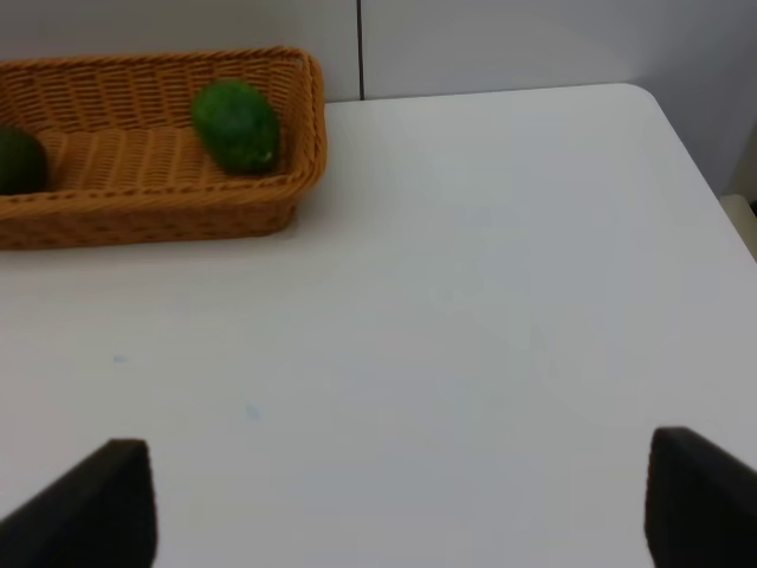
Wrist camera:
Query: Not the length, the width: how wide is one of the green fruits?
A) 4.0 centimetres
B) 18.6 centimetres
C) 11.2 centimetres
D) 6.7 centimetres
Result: D
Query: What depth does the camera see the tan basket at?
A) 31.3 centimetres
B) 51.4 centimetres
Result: B
